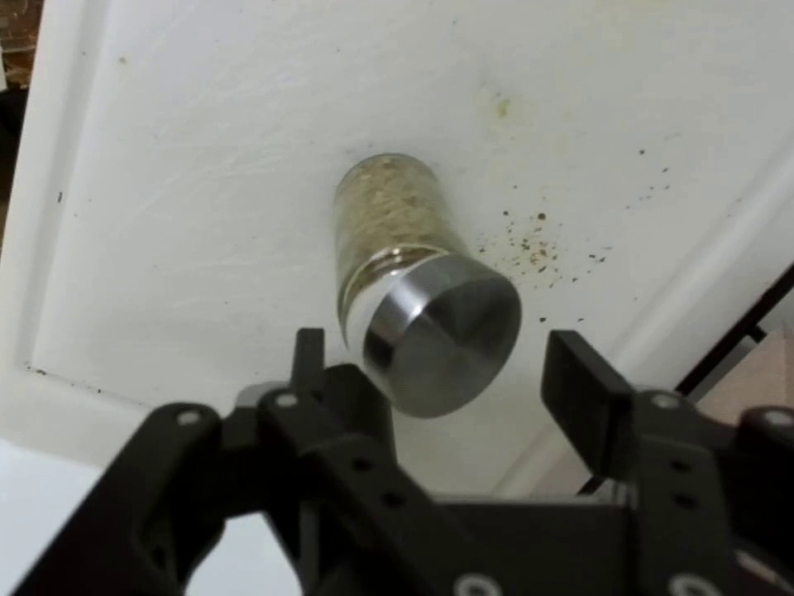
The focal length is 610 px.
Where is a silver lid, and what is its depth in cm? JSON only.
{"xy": [444, 325], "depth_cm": 15.0}
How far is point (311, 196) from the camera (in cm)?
23.8
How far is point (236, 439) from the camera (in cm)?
11.7
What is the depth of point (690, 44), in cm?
20.9
